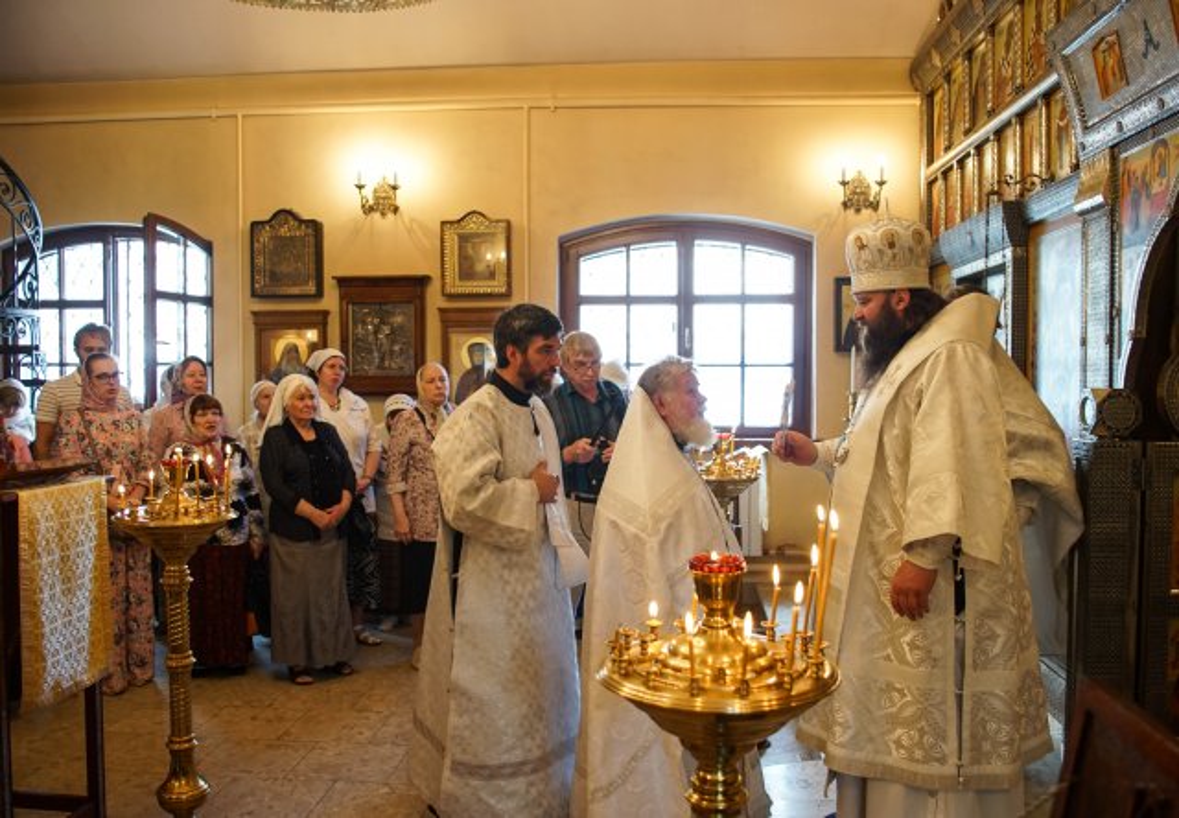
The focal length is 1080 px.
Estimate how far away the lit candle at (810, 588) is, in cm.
180.5
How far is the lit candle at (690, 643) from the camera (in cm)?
170.9
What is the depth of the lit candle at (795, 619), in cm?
172.9
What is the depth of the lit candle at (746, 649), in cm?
172.0
